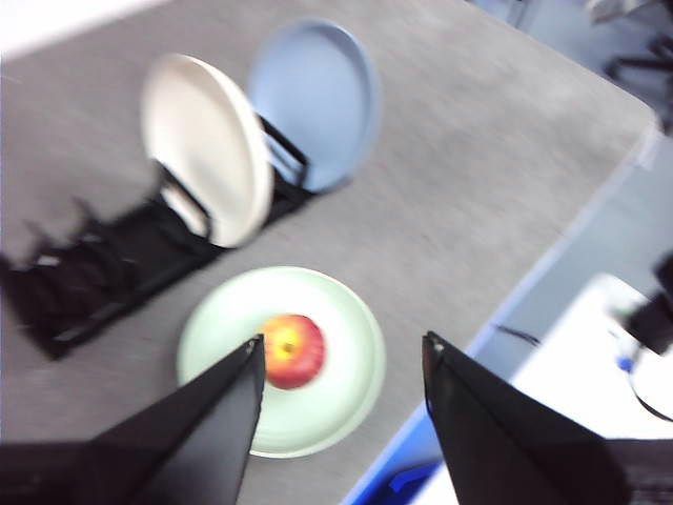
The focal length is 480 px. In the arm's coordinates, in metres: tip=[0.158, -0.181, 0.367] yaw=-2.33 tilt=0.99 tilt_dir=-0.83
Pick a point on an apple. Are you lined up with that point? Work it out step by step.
Apple: pixel (292, 339)
Spot straight below the gripper: below the picture
Gap right in the picture ≈ -0.017 m
Gap up in the picture ≈ 0.143 m
Picture right, in the arm's axes = (cos(yaw), sin(yaw)) = (cos(-2.33), sin(-2.33)) = (-0.688, -0.725)
Picture up, in the arm's axes = (-sin(yaw), cos(yaw)) = (0.725, -0.688)
Move = gap right × picture right + gap up × picture up = -0.017 × (-0.688, -0.725) + 0.143 × (0.725, -0.688) = (0.115, -0.086) m
New position = tip + move = (0.158, -0.181) + (0.115, -0.086) = (0.273, -0.267) m
Length of the move = √(0.115² + (-0.086)²) = 0.144 m
Lined up (within 0.02 m)? 0.144 ≥ 0.02, so no
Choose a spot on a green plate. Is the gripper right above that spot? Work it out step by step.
Green plate: pixel (305, 420)
Spot straight below the gripper: below the picture
Gap right in the picture ≈ -0.001 m
Gap up in the picture ≈ 0.086 m
Picture right, in the arm's axes = (cos(yaw), sin(yaw)) = (cos(-2.33), sin(-2.33)) = (-0.688, -0.725)
Picture up, in the arm's axes = (-sin(yaw), cos(yaw)) = (0.725, -0.688)
Move = gap right × picture right + gap up × picture up = -0.001 × (-0.688, -0.725) + 0.086 × (0.725, -0.688) = (0.063, -0.058) m
New position = tip + move = (0.158, -0.181) + (0.063, -0.058) = (0.221, -0.239) m
Length of the move = √(0.063² + (-0.058)²) = 0.086 m
Lined up (within 0.02 m)? 0.086 ≥ 0.02, so no
